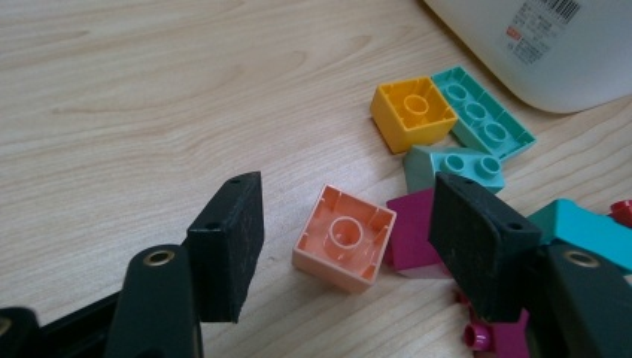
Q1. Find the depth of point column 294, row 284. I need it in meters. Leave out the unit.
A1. 0.135

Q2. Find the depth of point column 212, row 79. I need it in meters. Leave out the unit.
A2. 0.186

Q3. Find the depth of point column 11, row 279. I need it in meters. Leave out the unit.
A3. 0.123

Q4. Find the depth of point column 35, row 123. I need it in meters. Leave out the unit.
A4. 0.158

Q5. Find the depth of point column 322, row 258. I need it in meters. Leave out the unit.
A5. 0.120

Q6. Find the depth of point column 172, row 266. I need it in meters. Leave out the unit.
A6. 0.064

